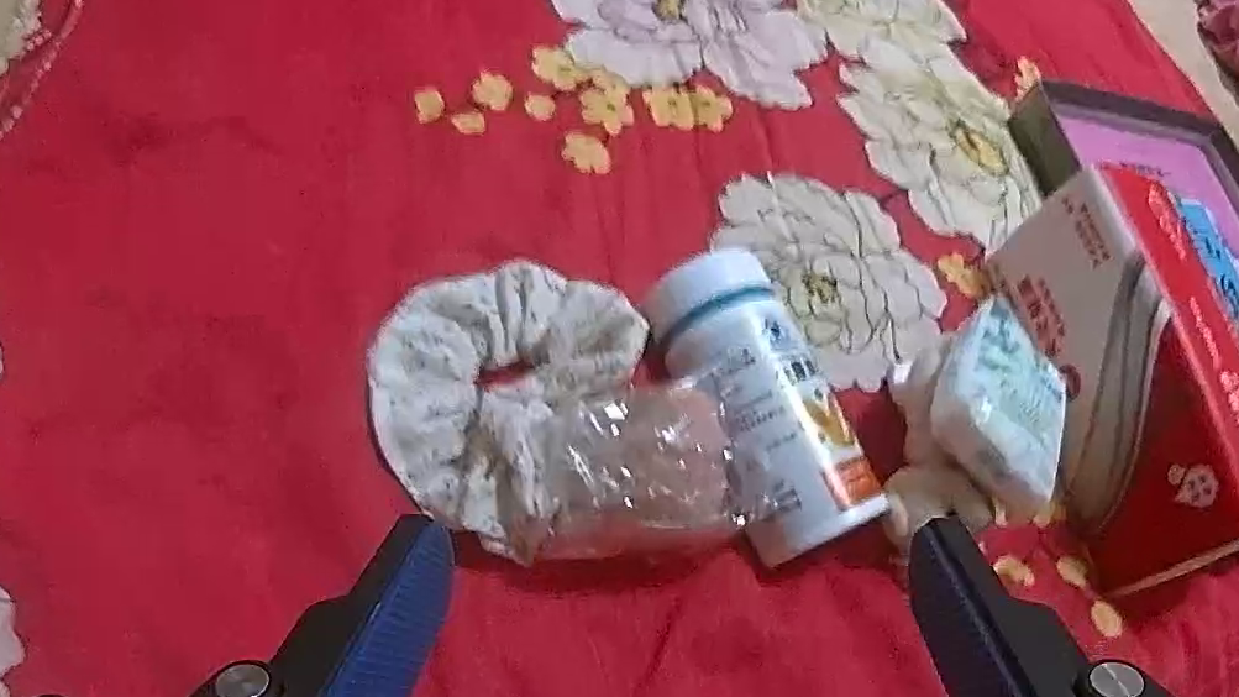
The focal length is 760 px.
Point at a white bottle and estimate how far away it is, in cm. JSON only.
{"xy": [718, 323], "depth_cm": 26.5}
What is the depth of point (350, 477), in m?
0.229
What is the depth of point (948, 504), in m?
0.259
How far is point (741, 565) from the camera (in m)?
0.253
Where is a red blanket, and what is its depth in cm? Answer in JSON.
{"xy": [293, 83], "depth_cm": 30.7}
